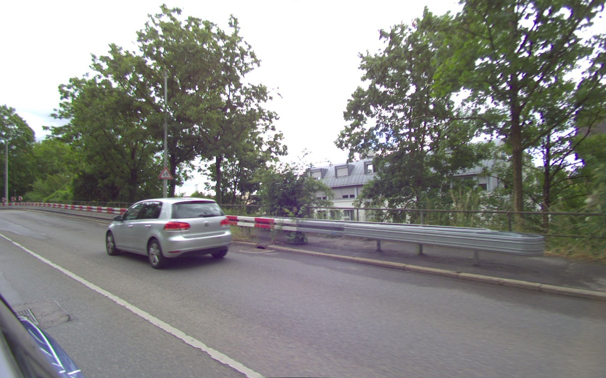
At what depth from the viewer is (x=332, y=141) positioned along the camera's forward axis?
816 inches

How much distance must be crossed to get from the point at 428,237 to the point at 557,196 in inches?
470

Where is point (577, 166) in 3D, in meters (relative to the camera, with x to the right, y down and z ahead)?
(14.19, -1.04, 16.01)

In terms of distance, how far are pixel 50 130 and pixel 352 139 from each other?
30.2 meters

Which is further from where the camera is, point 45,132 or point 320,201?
point 45,132

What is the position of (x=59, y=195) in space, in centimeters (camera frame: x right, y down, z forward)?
(-2754, 82, 3625)

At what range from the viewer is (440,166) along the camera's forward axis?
19.1m

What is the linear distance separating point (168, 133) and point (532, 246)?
19868 mm

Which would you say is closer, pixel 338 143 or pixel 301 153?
pixel 301 153

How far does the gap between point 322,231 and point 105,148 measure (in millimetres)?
22544

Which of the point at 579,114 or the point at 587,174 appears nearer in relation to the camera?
the point at 579,114

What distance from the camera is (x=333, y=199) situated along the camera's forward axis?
41.1ft

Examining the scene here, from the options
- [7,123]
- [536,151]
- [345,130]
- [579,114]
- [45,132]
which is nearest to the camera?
[579,114]

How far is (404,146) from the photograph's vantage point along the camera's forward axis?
55.2 ft

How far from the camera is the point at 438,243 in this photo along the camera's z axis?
6.29 meters

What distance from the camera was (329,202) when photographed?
12.4 metres

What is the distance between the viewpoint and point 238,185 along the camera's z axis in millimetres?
31692

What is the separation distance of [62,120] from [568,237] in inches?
1473

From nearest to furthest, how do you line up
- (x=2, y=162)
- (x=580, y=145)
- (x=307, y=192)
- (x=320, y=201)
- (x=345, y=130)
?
(x=307, y=192), (x=320, y=201), (x=580, y=145), (x=345, y=130), (x=2, y=162)

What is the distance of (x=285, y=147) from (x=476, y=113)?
740 inches

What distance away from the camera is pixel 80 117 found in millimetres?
25794

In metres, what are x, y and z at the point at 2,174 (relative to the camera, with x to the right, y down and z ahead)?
(-46.13, -2.08, 49.21)

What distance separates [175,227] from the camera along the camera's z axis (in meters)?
5.97
